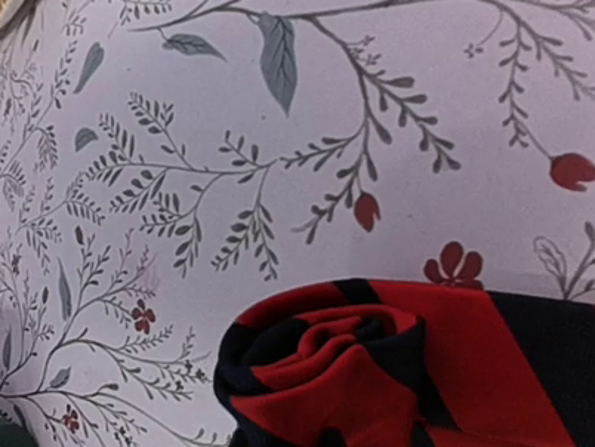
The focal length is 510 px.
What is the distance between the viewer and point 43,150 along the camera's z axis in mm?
263

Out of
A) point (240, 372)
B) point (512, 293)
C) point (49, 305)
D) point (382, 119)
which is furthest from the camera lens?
point (49, 305)

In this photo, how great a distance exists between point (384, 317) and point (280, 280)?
0.172 ft

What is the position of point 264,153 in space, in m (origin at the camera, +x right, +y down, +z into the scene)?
(-0.011, -0.023, 0.163)

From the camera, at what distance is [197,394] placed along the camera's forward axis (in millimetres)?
175

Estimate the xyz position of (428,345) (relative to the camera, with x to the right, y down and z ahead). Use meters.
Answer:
(0.031, 0.029, 0.116)

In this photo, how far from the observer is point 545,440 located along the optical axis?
98mm

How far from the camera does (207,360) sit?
6.81 inches

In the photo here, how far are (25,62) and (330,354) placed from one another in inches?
12.19

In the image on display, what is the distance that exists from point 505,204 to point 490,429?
54 mm

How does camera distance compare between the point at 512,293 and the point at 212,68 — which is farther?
the point at 212,68

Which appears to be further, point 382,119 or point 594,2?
point 382,119

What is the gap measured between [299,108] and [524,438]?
0.114m

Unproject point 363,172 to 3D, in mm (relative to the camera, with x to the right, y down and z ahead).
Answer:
(19, -14, 141)

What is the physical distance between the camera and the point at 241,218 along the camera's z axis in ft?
0.548

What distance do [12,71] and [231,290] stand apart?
0.869 ft

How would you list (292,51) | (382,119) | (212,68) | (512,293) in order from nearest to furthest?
(512,293) → (382,119) → (292,51) → (212,68)

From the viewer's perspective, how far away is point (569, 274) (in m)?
0.106

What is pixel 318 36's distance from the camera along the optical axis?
0.499 feet

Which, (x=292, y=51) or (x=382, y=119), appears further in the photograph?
(x=292, y=51)

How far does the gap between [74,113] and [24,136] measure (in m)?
0.068

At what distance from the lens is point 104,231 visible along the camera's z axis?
21.7cm

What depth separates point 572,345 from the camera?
0.317 feet
